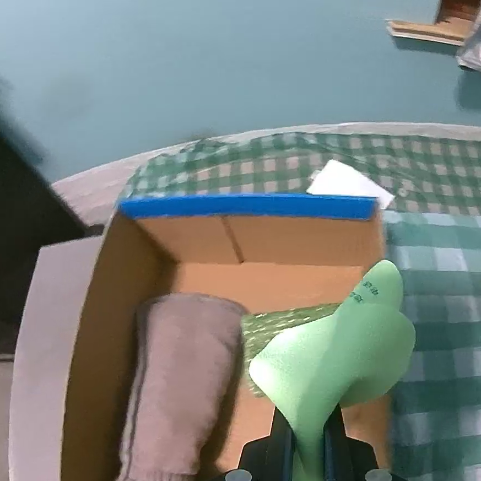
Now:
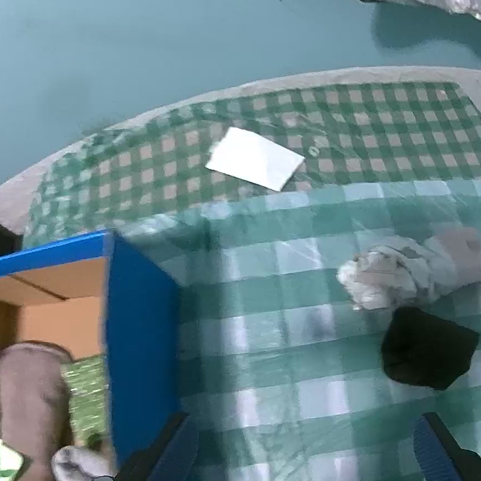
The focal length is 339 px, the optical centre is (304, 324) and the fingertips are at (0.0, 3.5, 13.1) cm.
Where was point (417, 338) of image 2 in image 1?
out of view
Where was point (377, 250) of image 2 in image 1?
out of view
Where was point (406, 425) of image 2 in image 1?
out of view
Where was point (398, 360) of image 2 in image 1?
out of view
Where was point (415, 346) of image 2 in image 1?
out of view
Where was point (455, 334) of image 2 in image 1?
out of view
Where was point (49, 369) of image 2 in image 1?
[227, 318]
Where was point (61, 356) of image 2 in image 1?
[237, 309]
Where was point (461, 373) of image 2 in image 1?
out of view
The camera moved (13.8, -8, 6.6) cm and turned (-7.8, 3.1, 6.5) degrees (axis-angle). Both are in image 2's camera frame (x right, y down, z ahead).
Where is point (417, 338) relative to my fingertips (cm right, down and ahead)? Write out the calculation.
In image 1: out of view, so can't triangulate
Depth ≈ 23.3 cm
Right of the camera ≈ 8.1 cm
Down from the camera ≈ 1.0 cm
Offset = (right, down, depth) − fingertips = (8.1, 1.0, 23.3) − (0.0, 3.5, 13.1) = (8.1, -2.5, 10.2) cm
Is that point where the fingertips would close? no
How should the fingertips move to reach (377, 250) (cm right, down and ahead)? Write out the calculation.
In image 1: out of view, so can't triangulate
Depth ≈ 23.6 cm
Right of the camera ≈ 5.3 cm
Down from the camera ≈ -5.3 cm
Offset = (right, down, depth) − fingertips = (5.3, -5.3, 23.6) − (0.0, 3.5, 13.1) = (5.3, -8.8, 10.5) cm
Is that point where the fingertips would close? no
